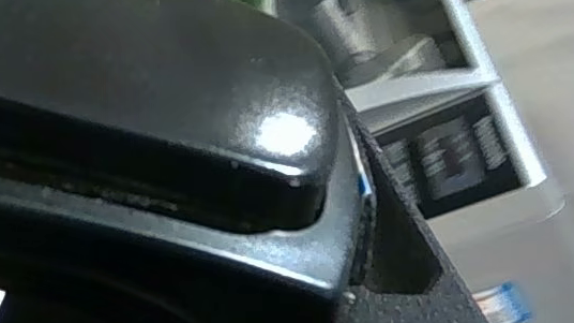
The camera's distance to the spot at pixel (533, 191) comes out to 46 cm.
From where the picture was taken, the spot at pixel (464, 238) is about 50 cm away.
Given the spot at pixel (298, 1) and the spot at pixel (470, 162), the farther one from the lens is the spot at pixel (298, 1).
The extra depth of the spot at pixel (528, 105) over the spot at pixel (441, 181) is 54 cm.
